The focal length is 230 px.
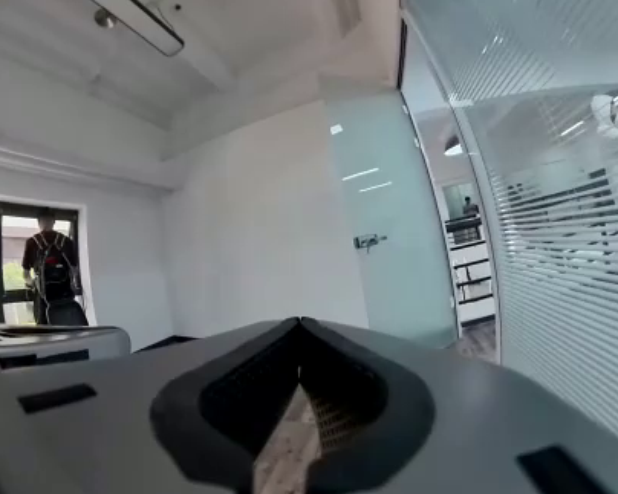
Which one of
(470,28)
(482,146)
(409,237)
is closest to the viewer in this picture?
(470,28)

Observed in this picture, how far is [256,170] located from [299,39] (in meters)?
1.71

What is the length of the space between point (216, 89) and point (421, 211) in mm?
2886

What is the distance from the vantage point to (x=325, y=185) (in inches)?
83.53

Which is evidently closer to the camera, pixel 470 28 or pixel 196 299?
pixel 470 28

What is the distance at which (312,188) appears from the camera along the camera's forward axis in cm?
215.4

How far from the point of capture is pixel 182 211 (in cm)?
261.5

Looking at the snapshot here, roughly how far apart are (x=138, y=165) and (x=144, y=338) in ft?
6.80

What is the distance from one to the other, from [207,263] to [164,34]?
2.28 m

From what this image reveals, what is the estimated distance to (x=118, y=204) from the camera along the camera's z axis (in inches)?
85.14

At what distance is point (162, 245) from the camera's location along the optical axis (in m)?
2.75

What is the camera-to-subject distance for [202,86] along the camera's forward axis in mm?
2357

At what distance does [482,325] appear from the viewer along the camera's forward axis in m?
1.89

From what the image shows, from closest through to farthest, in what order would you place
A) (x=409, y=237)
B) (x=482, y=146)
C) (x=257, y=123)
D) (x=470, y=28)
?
(x=470, y=28), (x=482, y=146), (x=409, y=237), (x=257, y=123)

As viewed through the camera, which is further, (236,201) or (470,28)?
(236,201)

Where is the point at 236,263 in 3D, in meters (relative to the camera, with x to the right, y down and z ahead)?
(-0.777, 0.194, 2.447)

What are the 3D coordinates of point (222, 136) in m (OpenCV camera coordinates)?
(-1.019, -1.263, 2.391)

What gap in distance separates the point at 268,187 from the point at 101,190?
188.0cm

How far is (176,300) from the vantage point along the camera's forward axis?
8.982ft

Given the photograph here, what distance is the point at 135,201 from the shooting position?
7.784ft

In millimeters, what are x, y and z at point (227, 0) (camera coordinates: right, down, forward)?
(-773, -2257, 1343)

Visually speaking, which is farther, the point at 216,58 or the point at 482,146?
the point at 216,58

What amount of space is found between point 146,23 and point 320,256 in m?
2.39
